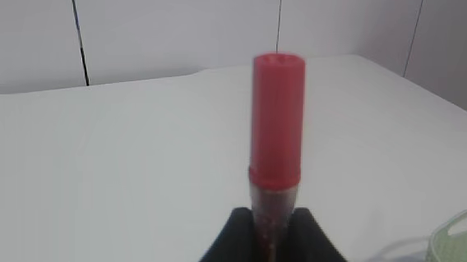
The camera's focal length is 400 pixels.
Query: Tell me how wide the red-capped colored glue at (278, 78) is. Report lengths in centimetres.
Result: 1.3 centimeters
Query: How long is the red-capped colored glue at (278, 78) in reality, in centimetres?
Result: 3.4 centimeters
